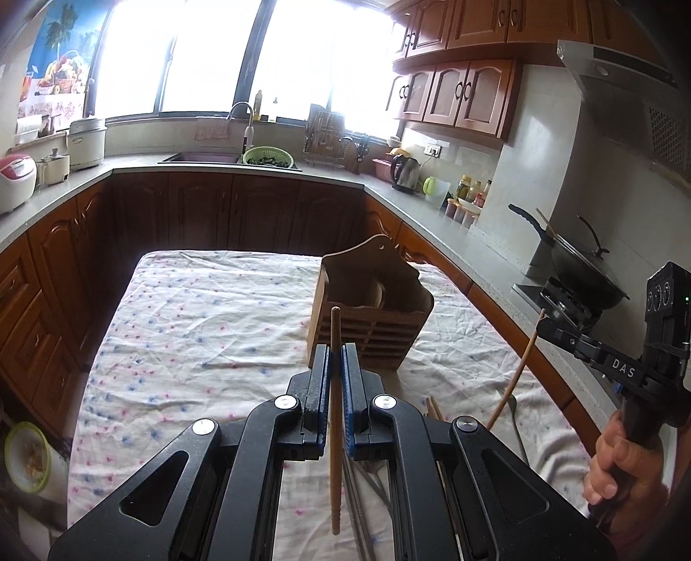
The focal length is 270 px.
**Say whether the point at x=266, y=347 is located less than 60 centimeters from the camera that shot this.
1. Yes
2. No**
1.

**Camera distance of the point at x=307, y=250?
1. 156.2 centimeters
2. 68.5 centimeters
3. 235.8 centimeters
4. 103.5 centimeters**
1.

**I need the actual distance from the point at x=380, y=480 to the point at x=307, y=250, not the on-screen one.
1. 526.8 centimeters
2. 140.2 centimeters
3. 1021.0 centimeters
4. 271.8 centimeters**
2.

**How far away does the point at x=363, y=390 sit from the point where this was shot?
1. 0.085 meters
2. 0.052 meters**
1.

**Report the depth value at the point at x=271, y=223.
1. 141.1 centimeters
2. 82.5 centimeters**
1.

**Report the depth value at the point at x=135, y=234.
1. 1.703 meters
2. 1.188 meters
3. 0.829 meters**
2.

